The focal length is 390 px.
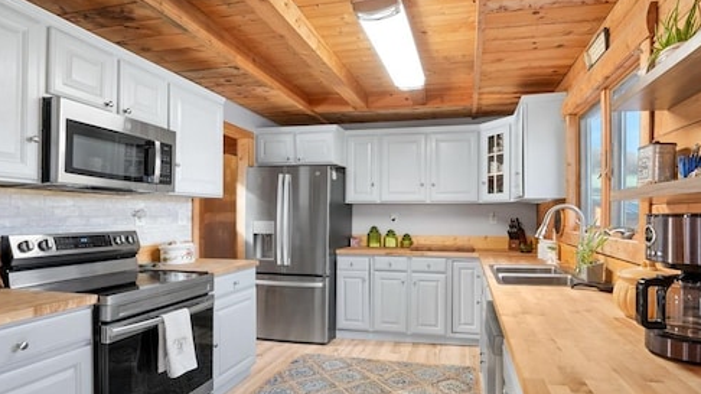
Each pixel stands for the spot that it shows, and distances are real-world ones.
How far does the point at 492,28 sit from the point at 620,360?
201 centimetres

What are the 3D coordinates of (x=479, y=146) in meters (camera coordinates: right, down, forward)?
(1.33, -0.51, 3.87)

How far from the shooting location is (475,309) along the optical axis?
353cm

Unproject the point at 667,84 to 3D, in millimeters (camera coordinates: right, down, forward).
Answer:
(945, -336, 1079)

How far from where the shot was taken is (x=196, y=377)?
2.30m

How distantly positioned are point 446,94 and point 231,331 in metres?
2.84

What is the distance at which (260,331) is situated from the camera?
3.88 m

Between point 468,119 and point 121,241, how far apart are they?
3.45m

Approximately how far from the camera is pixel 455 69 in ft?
10.7

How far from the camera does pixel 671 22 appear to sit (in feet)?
4.41

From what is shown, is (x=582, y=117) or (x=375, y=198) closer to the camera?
(x=582, y=117)

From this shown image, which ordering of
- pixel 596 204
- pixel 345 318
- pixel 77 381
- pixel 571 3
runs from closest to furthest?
pixel 77 381
pixel 571 3
pixel 596 204
pixel 345 318

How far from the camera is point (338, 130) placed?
4085mm

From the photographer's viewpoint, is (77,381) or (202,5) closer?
(77,381)

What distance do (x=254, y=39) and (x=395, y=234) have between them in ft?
8.11

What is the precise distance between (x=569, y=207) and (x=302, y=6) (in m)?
1.97

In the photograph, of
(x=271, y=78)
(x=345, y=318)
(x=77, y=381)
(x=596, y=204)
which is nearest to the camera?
(x=77, y=381)

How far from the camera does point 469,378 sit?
2774mm

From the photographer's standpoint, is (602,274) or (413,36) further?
(413,36)

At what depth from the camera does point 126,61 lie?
2.37 metres

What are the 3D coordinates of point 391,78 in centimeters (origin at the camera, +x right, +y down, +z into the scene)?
(36, -97, 323)

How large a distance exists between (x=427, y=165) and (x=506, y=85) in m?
1.11

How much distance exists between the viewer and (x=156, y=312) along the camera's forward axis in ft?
6.67
